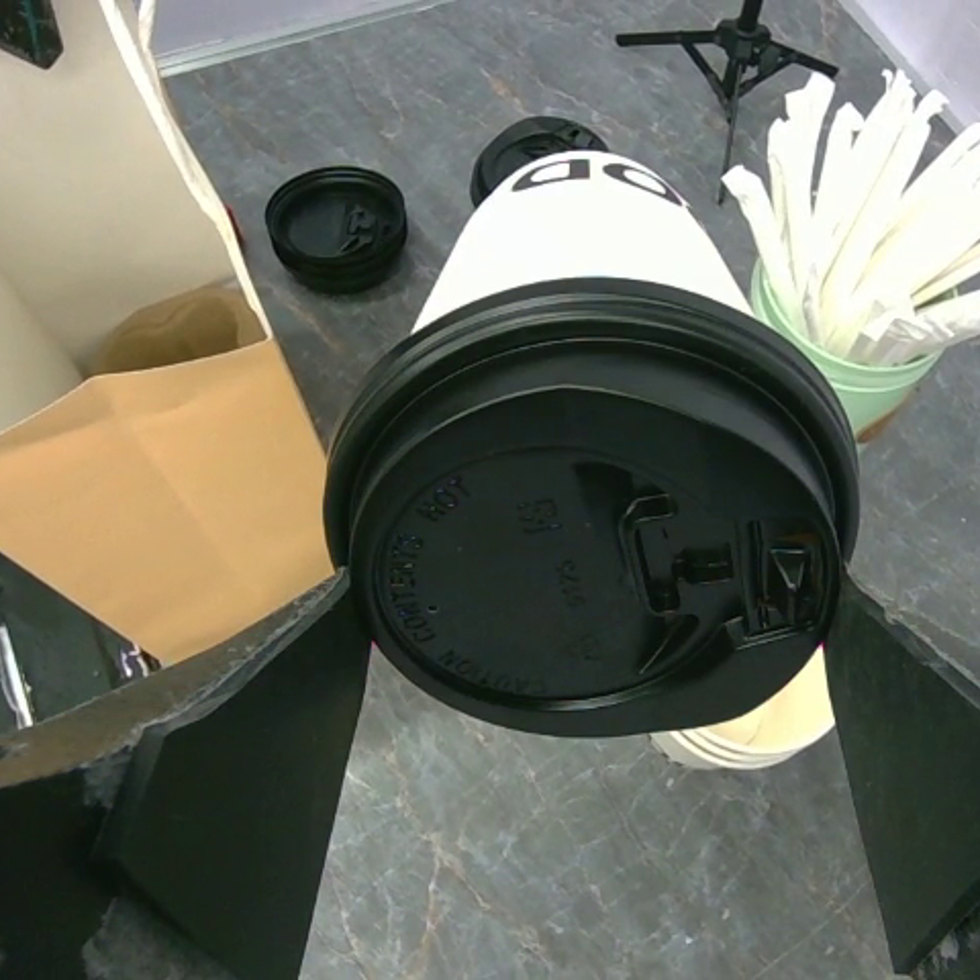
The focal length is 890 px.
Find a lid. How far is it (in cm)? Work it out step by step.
Pixel: (593, 505)
Opposite edges: (327, 508), (856, 508)
Span in the image = 856 - 327 = 529 px
Real span: about 8.3 cm
Distance = focal length * real span / span in the image = 890 * 8.3 / 529 = 14.0 cm
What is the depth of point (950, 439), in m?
0.61
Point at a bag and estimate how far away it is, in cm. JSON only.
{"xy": [82, 403], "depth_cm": 26.7}
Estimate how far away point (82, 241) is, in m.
0.46
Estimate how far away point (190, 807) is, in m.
0.08
